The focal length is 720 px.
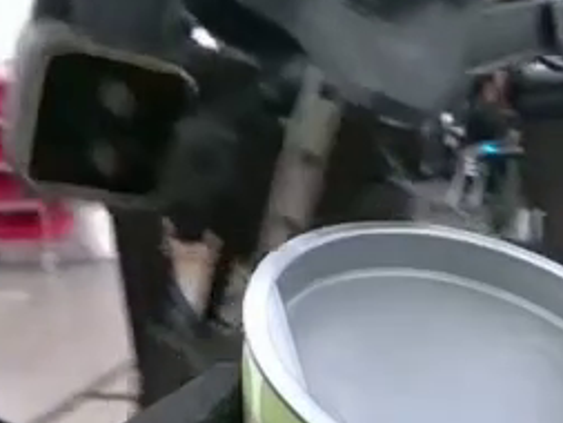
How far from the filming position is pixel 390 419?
0.106 metres

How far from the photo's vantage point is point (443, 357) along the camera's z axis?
0.114m

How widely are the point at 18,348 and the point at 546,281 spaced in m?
4.422

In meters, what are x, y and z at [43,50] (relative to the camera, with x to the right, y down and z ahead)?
(-0.063, -0.043, 0.208)

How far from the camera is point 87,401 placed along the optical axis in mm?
3378

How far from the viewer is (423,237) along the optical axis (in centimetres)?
12.2

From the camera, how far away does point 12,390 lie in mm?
3577

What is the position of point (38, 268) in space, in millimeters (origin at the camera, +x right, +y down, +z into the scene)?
(-1843, 455, 5872)

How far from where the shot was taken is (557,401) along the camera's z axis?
0.105m

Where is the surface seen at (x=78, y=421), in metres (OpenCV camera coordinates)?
(-0.854, 0.909, 3.176)

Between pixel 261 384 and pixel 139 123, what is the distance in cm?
14.3

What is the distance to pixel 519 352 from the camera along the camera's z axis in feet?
0.367

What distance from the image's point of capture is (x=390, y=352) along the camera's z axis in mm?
114

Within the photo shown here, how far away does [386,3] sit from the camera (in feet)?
0.586

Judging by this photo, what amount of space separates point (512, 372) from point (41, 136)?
15.5 cm

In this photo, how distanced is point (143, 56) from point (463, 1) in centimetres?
9.2
